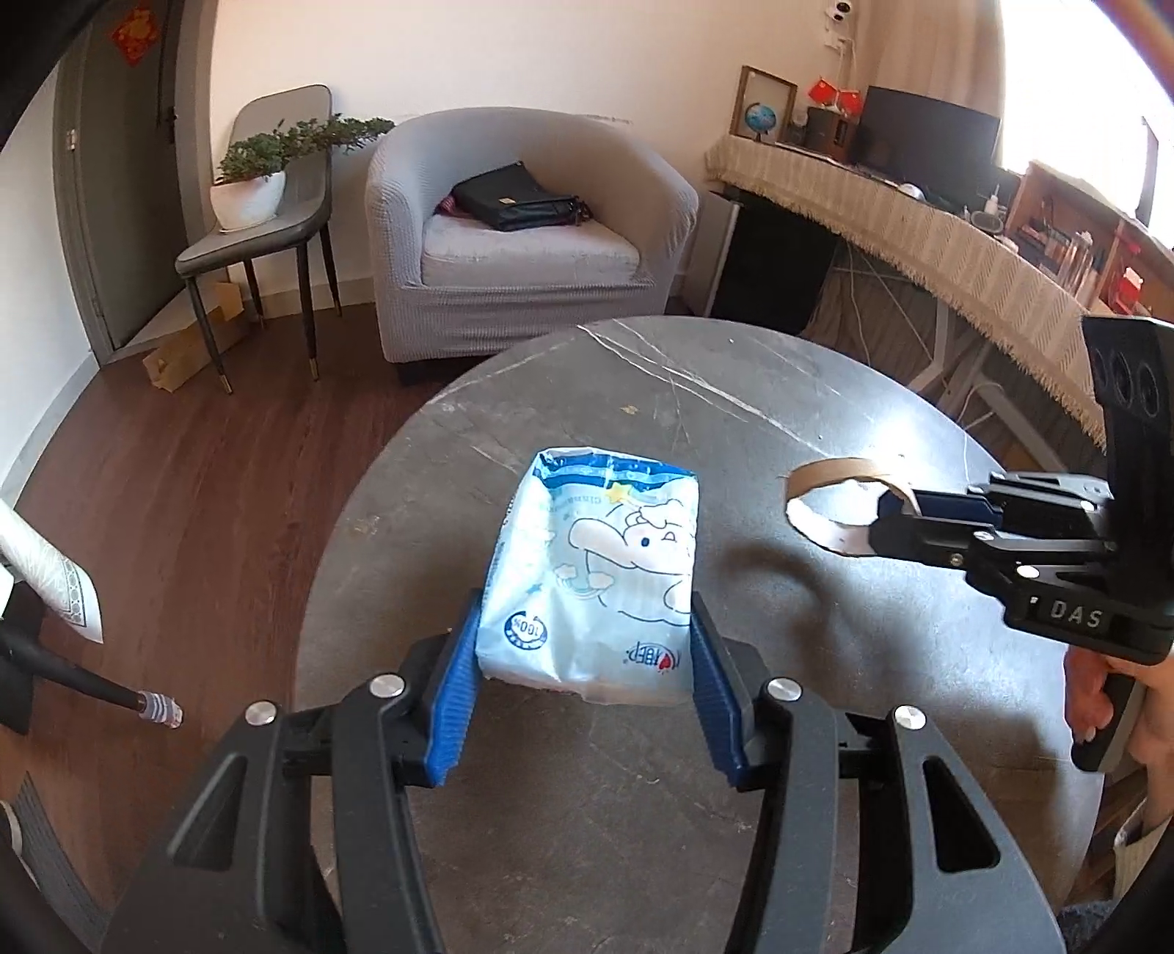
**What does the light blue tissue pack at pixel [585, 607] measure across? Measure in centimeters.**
About 5.3 centimeters, judging by the image.

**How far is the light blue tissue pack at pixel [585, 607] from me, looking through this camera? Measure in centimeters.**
About 10.7 centimeters.

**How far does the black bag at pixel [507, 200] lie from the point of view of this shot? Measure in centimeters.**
About 93.6 centimeters from the camera.

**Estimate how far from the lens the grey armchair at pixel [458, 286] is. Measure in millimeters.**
Looks like 835 millimeters.

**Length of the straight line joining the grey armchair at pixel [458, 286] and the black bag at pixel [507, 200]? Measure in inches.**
That's roughly 12.4 inches.

